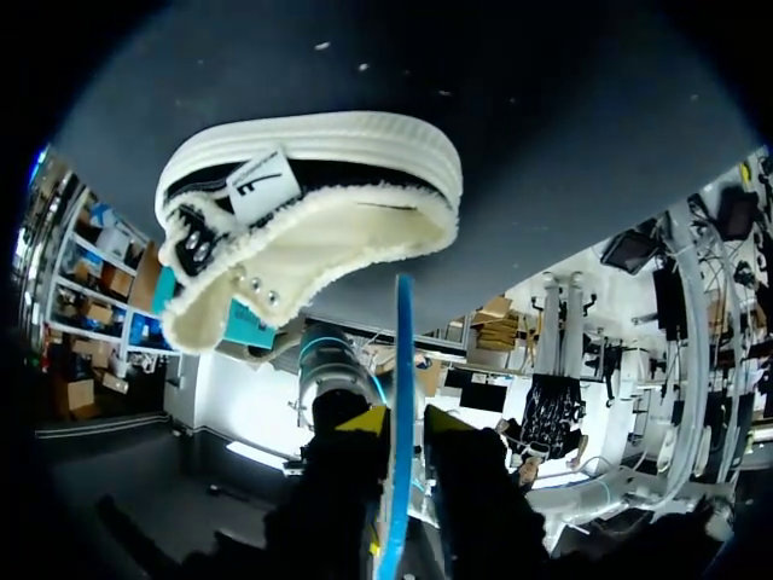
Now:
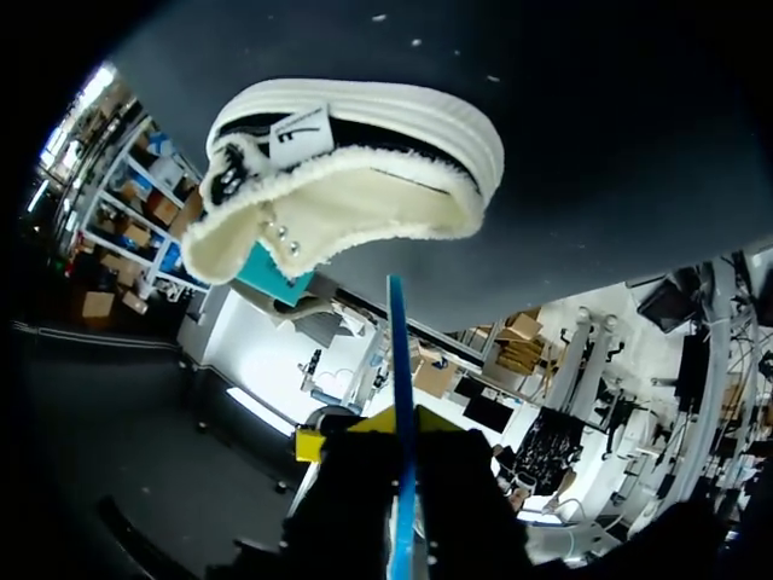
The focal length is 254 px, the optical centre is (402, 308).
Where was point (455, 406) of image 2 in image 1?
[450, 399]
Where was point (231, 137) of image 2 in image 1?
[182, 197]
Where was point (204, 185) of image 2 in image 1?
[167, 253]
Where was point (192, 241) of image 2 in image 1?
[174, 318]
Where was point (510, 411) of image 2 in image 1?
[503, 389]
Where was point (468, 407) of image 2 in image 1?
[462, 397]
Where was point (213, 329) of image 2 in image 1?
[195, 389]
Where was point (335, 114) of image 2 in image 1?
[292, 155]
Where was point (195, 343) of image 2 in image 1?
[182, 408]
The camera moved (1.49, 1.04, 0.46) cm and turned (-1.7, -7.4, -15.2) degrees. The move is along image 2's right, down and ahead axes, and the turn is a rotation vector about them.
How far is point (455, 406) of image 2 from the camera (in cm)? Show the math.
Same point in image 1: (450, 399)
Lens distortion: small
Corrected for the turn = (450, 399) rotated by (1.7, 7.4, 15.2) degrees = (459, 407)
Disparity in x = 459 − 455 = 4 px, too small to triangulate
Depth by eye ≈ 323.3 cm
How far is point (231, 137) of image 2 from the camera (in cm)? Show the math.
Same point in image 1: (182, 197)
Lens distortion: too large to triangulate
Depth by eye ≈ 11.8 cm
